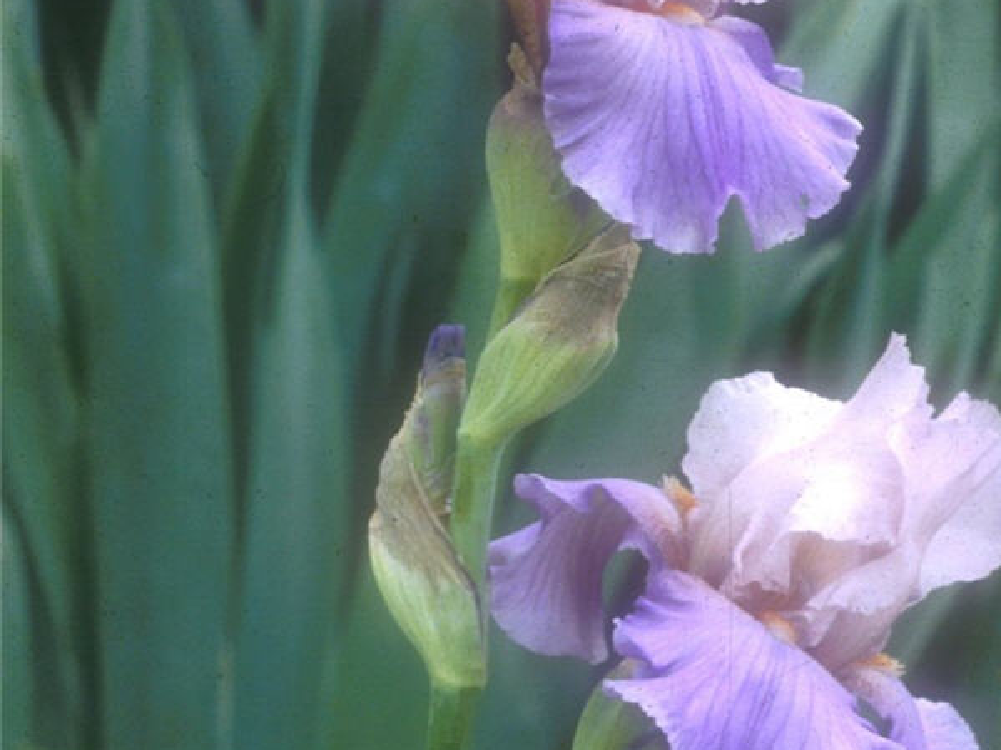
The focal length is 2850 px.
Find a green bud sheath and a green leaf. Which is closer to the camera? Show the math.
Green bud sheath: at (423, 527), depth ≈ 49.6 cm
Green leaf: at (423, 59), depth ≈ 69.4 cm
Comparison: 49.6 < 69.4
Closer: green bud sheath
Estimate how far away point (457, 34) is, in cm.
69.9
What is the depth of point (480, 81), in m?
0.712
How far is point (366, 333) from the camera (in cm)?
71.7
